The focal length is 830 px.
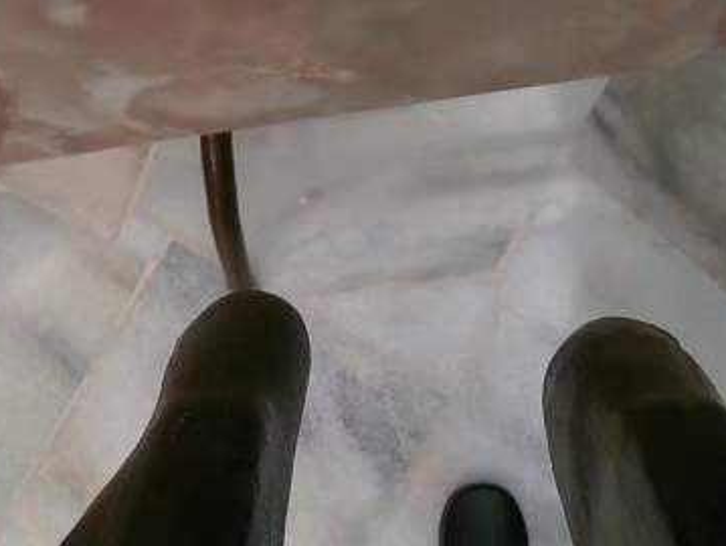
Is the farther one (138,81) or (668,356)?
(138,81)

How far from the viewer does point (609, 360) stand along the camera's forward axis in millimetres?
92

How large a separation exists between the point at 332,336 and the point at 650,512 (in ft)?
1.960

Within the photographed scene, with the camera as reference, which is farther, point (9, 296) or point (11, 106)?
point (9, 296)

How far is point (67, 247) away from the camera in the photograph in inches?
26.99

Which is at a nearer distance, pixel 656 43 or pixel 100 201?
pixel 656 43

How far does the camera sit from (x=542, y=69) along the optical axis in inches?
16.61

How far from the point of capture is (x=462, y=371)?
2.153ft

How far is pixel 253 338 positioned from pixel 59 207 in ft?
2.127

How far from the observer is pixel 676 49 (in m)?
0.419

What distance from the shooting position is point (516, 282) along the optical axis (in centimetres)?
66.5

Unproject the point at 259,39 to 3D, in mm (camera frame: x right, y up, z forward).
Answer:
(-45, 100, 358)

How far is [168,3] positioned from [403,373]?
398mm

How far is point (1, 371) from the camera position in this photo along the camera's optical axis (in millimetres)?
673

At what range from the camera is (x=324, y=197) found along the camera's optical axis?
0.681 m

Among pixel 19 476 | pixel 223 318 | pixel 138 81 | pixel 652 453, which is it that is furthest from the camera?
pixel 19 476

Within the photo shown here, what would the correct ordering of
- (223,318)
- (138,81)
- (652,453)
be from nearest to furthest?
(652,453), (223,318), (138,81)

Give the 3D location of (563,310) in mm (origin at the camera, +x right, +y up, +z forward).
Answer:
(161, -32, 661)

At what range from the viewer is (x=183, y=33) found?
1.131 ft

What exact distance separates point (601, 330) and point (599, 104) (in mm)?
622

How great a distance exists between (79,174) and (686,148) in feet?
1.659

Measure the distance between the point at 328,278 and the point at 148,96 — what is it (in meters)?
0.298

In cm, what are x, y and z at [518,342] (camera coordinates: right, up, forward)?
(12.5, -5.8, 65.8)
